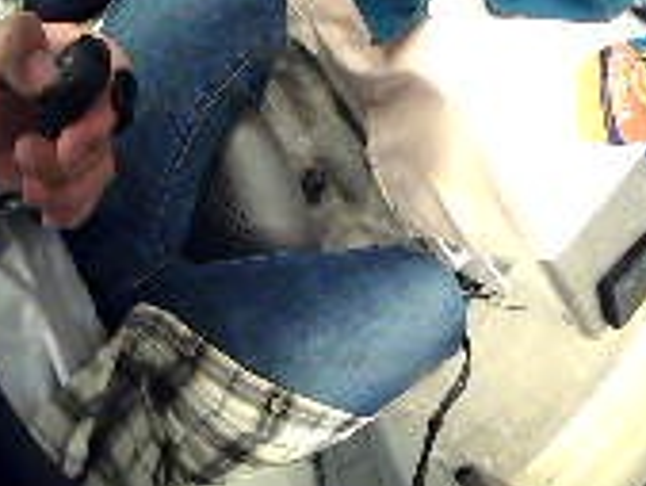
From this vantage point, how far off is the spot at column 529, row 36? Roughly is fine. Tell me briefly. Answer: I'd say 0.19m.
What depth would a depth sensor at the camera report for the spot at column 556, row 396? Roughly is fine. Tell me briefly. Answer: It's roughly 0.91m from the lens.
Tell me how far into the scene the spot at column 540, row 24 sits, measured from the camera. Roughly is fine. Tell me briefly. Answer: It's about 0.18m away.
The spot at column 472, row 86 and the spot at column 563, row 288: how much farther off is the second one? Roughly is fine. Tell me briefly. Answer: It's 0.04m deeper.
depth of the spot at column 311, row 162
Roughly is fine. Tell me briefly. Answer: 0.77m from the camera.
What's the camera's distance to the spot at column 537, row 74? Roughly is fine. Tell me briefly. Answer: I'd say 0.19m.
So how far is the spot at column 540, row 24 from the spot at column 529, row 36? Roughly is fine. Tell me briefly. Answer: Around 0.03m, point to point.
